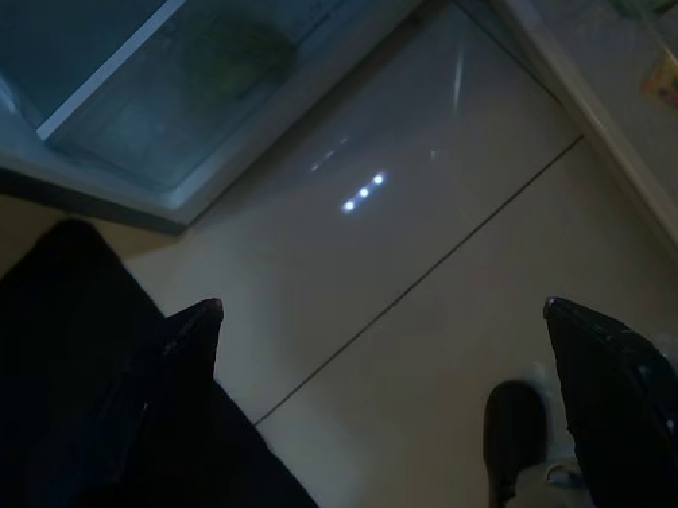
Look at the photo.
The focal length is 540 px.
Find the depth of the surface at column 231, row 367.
About 697 mm.
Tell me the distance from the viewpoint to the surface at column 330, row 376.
About 681 mm.
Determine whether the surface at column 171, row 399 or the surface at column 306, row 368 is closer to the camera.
The surface at column 171, row 399.
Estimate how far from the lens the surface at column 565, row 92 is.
About 604 mm.
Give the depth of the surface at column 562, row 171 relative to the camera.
About 640 mm.
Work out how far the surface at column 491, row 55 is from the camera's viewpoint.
About 653 mm.
